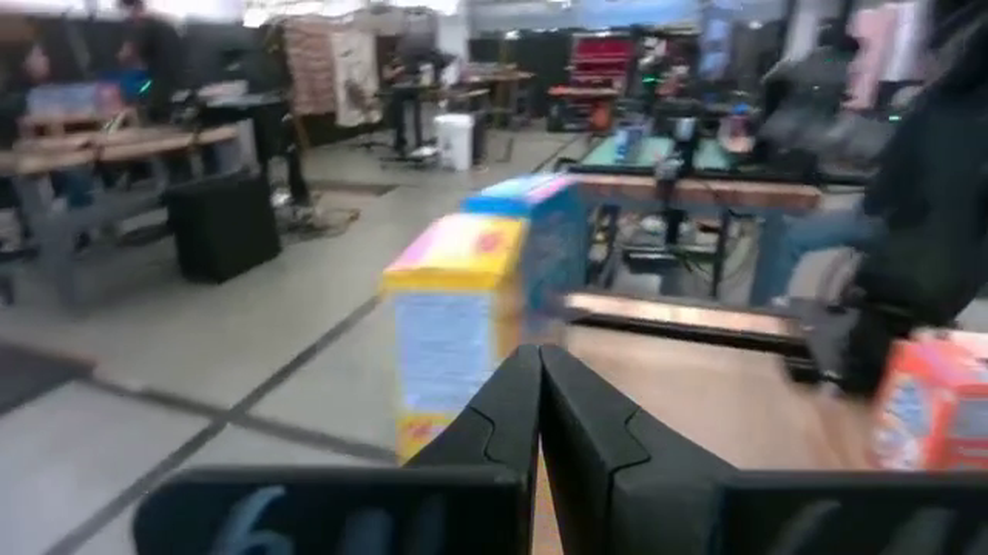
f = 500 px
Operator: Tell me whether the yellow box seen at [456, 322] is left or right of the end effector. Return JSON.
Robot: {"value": "left"}
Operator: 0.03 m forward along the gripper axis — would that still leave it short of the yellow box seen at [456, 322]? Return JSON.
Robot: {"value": true}
